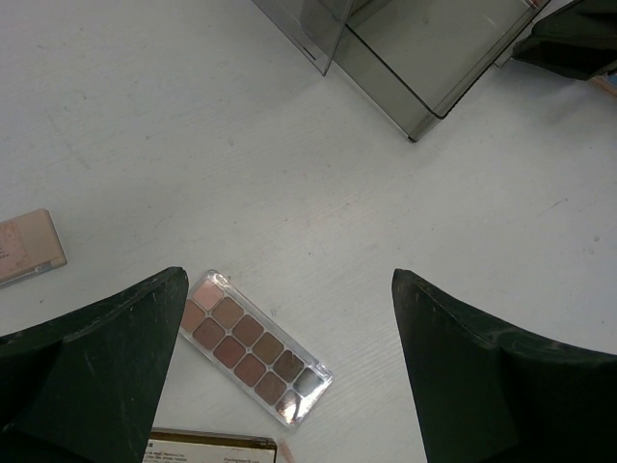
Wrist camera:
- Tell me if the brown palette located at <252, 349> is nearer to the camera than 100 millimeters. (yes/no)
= No.
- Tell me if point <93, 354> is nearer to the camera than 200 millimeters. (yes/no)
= Yes.
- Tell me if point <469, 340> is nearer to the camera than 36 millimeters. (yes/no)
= No.
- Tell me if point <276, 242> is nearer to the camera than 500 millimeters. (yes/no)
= Yes.
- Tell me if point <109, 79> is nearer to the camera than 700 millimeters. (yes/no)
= Yes.
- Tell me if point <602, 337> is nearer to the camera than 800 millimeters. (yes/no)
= Yes.
